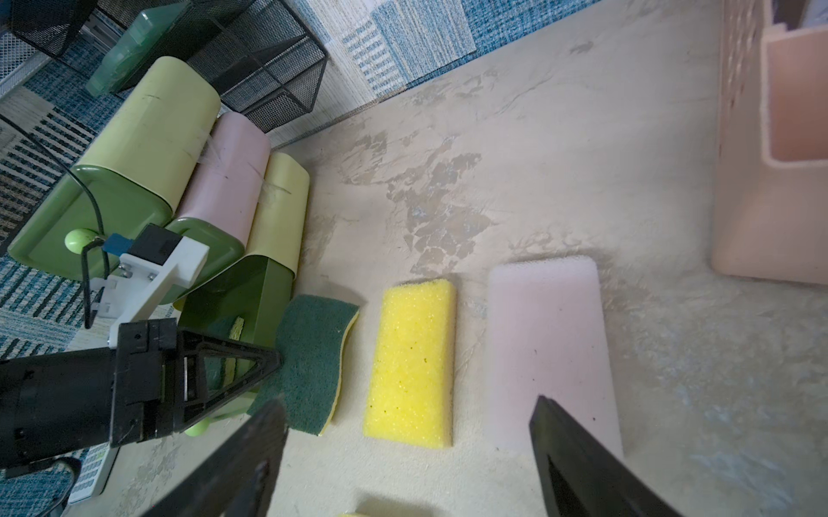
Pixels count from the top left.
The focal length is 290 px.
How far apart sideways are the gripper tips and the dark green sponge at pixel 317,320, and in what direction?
98 mm to the left.
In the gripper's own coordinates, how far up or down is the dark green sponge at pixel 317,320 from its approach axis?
106 mm down.
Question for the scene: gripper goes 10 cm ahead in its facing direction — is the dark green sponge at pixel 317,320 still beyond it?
Yes.
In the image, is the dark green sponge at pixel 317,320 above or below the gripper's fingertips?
Above.
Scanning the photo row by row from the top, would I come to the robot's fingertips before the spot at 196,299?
No.
